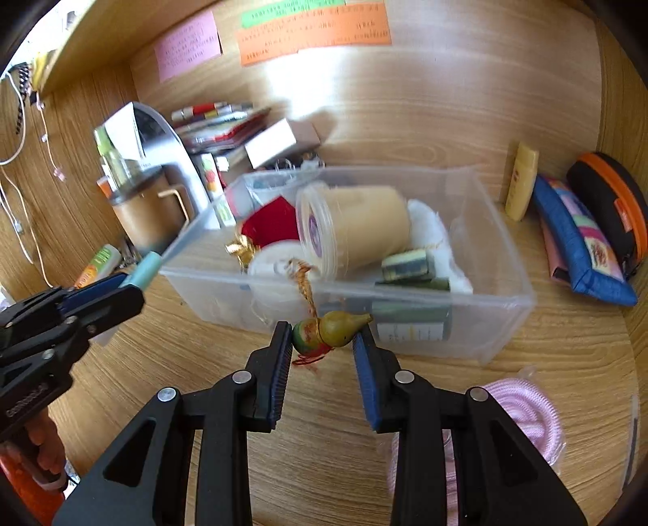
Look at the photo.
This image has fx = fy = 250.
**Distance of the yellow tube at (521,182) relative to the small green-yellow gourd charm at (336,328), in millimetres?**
About 296 millimeters

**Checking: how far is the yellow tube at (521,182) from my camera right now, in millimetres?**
About 218 millimeters

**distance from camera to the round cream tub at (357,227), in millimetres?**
About 144 millimeters

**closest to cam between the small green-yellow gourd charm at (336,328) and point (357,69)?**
The small green-yellow gourd charm at (336,328)

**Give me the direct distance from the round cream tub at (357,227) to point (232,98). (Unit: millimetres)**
About 329 millimeters

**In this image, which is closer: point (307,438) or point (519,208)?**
Point (307,438)

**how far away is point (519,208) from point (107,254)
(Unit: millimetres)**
About 613 millimeters

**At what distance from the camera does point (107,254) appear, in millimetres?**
About 300 millimeters

